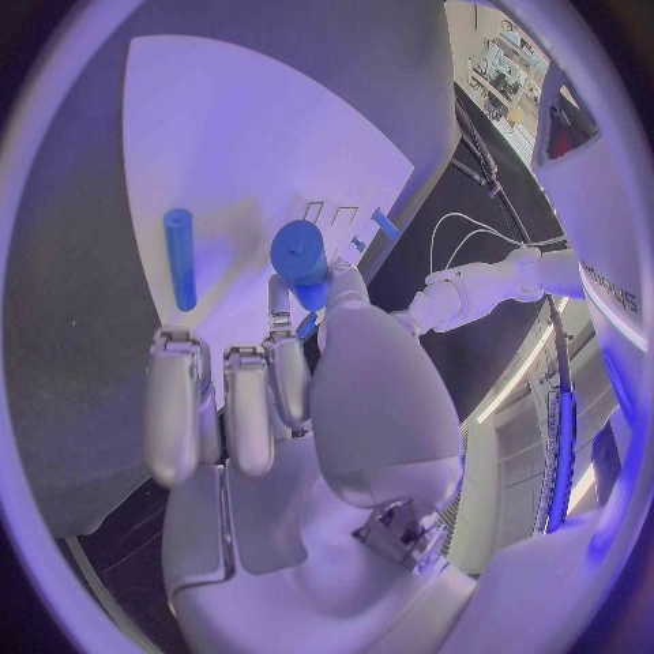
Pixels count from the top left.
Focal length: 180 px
**the depth at the blue peg at (x=180, y=258) (centimetres)?**
~7.2 cm

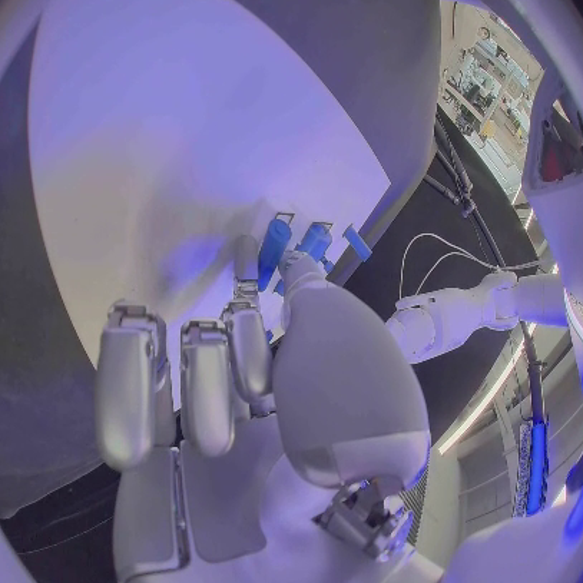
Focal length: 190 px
**the depth at the point at (x=235, y=139) (centimetres)?**
~7.4 cm

